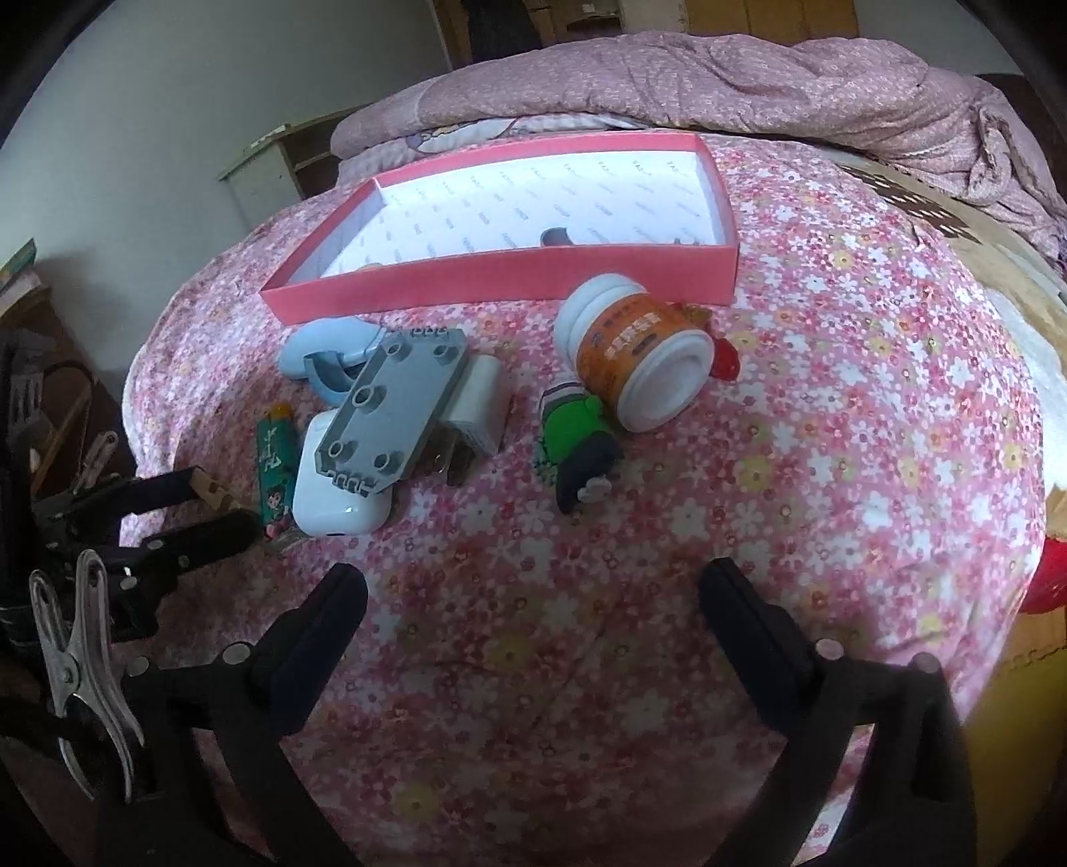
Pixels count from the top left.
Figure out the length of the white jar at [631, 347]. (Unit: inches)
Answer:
My estimate is 2.2 inches.
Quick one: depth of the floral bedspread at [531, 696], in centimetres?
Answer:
The floral bedspread at [531, 696] sits about 10.3 centimetres away.
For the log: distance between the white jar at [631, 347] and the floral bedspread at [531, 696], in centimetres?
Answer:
Looks like 10.6 centimetres.
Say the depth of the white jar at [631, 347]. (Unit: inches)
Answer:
Depth: 4.6 inches.
